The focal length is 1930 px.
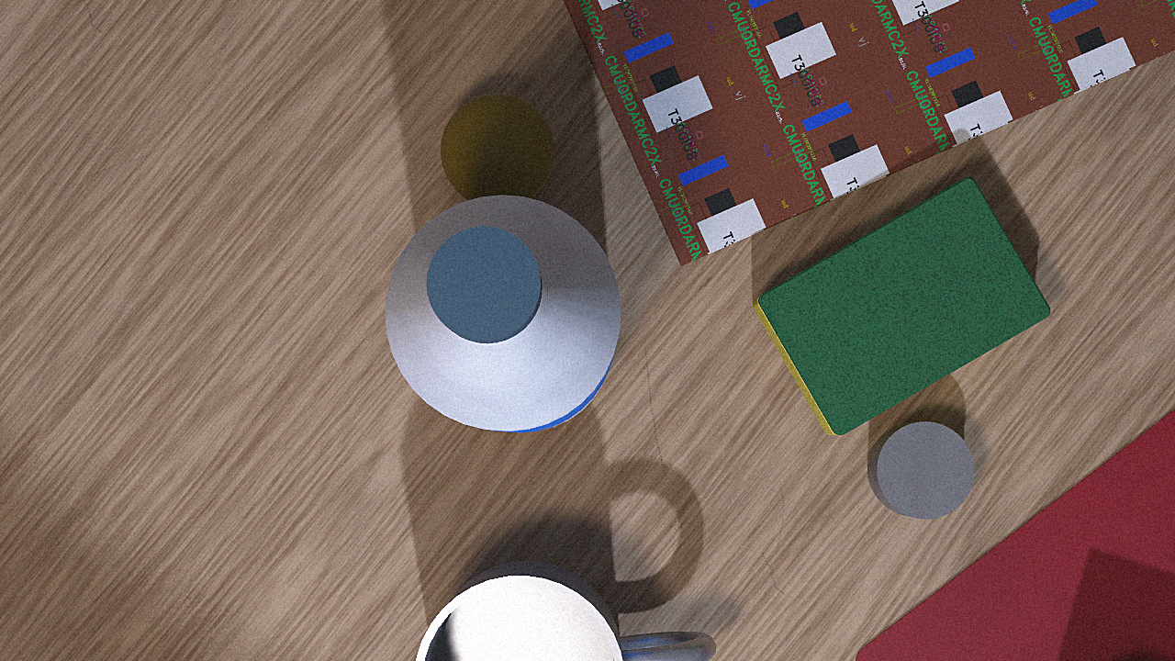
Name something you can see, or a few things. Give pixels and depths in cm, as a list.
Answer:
- sponge (900, 308): 77.4 cm
- mug (544, 622): 79.6 cm

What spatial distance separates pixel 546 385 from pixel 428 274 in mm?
100

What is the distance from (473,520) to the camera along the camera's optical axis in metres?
0.802

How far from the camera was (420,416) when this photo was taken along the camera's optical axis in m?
0.805

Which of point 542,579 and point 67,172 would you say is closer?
point 542,579

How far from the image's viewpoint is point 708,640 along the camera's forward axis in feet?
2.425

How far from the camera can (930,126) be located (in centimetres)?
80.1

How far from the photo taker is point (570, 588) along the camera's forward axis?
0.716 meters

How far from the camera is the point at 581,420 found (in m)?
0.805

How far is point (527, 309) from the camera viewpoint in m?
0.506

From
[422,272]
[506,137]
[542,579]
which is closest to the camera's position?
[422,272]

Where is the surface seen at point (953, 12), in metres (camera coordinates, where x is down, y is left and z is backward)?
(-0.132, -0.152, -0.804)

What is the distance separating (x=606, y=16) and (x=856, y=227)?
137 mm

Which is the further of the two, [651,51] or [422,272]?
[651,51]

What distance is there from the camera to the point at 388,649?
2.623ft

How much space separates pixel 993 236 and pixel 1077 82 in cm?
8.1

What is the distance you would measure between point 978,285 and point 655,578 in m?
0.178

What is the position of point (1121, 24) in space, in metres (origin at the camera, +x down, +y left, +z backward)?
(-0.127, -0.222, -0.803)
